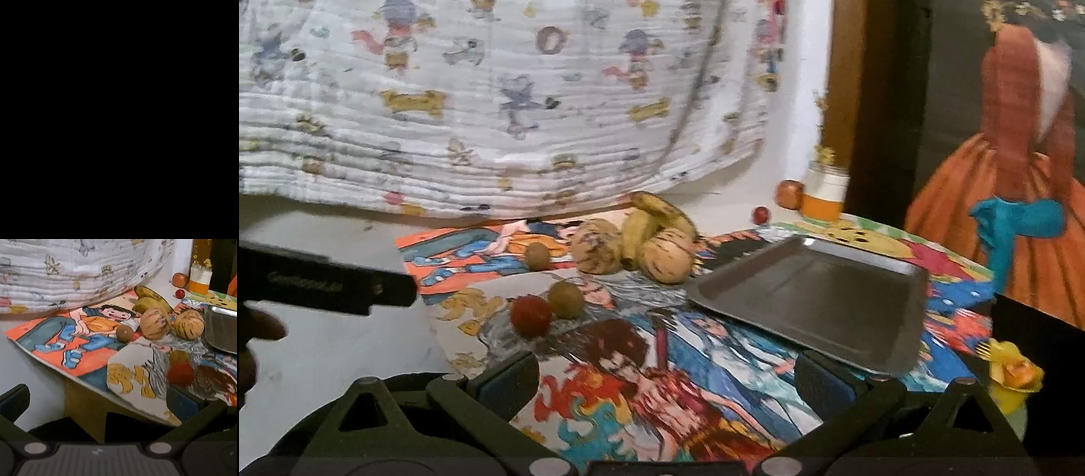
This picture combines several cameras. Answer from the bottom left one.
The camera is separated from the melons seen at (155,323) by 32 cm.
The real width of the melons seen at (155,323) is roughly 5 cm.
